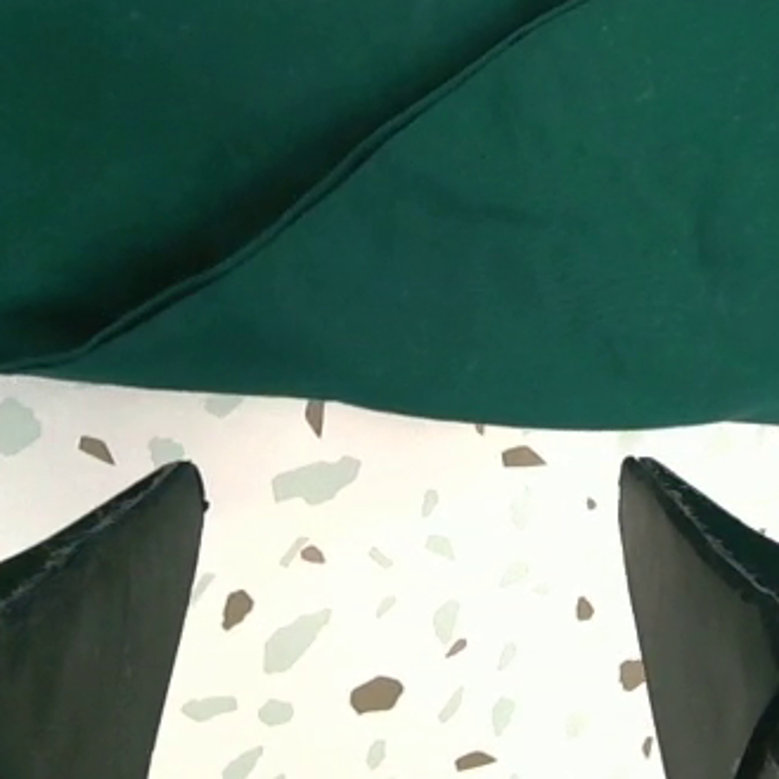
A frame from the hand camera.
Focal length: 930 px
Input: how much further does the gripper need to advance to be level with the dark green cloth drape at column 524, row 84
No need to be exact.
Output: roughly 0.13 m
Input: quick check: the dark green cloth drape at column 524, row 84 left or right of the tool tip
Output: right
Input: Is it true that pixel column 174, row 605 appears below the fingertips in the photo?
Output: yes
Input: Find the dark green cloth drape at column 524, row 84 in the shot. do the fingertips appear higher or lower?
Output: lower
